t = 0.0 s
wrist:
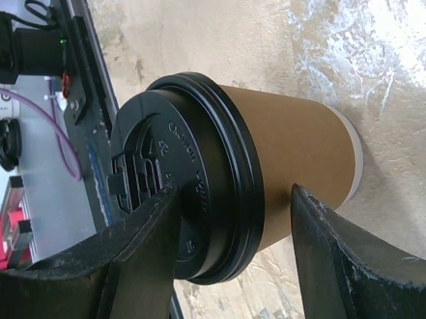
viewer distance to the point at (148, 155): 16.6 centimeters.
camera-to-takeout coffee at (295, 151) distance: 15.1 centimeters.
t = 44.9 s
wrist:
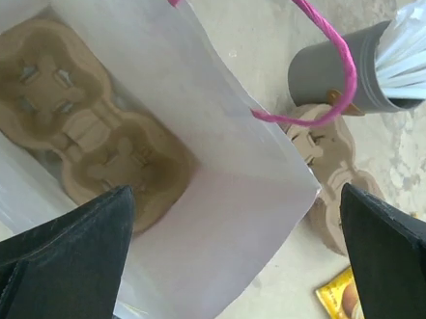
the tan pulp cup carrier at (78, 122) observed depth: 37.4 centimeters.
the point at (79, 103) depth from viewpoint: 37.9 centimeters.
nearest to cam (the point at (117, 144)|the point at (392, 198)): The point at (117, 144).
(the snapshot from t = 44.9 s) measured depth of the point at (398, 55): 40.1 centimeters.
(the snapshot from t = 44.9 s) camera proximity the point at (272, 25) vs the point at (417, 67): The point at (417, 67).
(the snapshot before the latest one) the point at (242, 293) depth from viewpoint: 29.0 centimeters.
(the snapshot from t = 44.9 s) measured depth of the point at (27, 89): 36.7 centimeters.
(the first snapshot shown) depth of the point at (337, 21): 19.6 centimeters.
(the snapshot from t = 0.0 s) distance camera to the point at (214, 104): 13.7 centimeters.
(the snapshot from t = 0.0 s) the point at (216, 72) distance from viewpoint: 28.8 centimeters.
